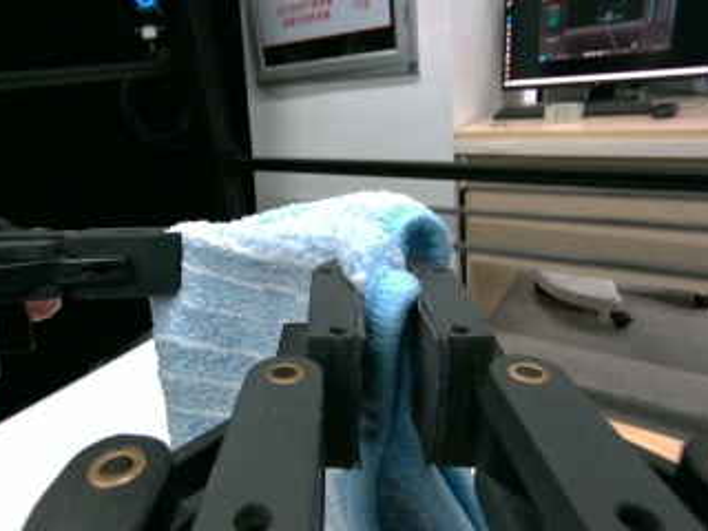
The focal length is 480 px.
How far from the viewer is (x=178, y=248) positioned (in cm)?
17.8

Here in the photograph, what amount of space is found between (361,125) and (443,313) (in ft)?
5.11

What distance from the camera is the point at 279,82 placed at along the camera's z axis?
1.69 metres

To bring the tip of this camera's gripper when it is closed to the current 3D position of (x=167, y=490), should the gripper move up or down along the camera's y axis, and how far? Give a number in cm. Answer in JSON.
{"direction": "down", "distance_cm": 1.9}

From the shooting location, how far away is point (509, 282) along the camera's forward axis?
2071 millimetres

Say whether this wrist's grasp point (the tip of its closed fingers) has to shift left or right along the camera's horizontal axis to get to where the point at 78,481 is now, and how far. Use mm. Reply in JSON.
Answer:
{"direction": "left", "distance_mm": 34}

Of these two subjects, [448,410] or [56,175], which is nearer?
[448,410]

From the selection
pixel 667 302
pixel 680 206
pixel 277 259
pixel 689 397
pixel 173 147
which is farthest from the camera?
pixel 667 302

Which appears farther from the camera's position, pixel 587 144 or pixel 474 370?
pixel 587 144

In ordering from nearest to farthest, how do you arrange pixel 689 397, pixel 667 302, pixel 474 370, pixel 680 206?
pixel 474 370 → pixel 680 206 → pixel 689 397 → pixel 667 302

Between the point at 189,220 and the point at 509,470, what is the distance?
1753mm

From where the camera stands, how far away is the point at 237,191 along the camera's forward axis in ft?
5.36

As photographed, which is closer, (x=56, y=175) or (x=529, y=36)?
(x=56, y=175)

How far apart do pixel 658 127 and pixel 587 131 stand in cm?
15.7

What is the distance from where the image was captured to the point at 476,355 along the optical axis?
77mm

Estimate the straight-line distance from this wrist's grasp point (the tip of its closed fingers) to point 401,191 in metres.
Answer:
1.52

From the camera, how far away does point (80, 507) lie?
47 mm

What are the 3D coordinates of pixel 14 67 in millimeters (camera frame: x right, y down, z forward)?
(-853, -498, 1169)

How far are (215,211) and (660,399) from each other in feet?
4.84

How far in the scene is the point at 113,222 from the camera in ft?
4.84

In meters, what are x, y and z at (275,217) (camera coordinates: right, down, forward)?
(-0.026, -0.016, 0.160)

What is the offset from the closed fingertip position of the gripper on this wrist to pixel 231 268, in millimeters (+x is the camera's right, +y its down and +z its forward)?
(-48, -5, 56)

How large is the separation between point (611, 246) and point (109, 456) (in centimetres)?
149.2

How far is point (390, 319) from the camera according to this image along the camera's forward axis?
3.51 inches

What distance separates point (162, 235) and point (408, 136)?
1.40 metres

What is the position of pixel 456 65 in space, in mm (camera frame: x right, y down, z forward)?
(292, -572, 1377)

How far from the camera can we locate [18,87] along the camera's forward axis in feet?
3.76
